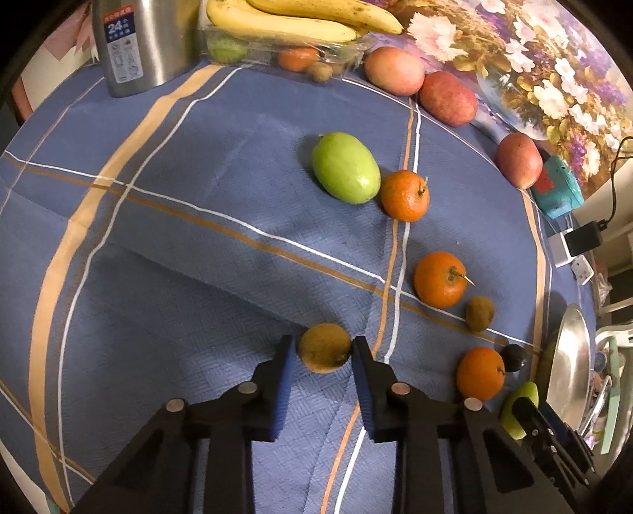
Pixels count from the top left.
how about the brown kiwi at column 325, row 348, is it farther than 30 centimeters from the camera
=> no
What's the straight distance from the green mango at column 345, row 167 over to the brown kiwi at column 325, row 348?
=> Best guess: 10.2 centimeters.
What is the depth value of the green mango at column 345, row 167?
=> 13.3 centimeters or so.
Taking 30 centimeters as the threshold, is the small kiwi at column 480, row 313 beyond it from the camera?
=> no
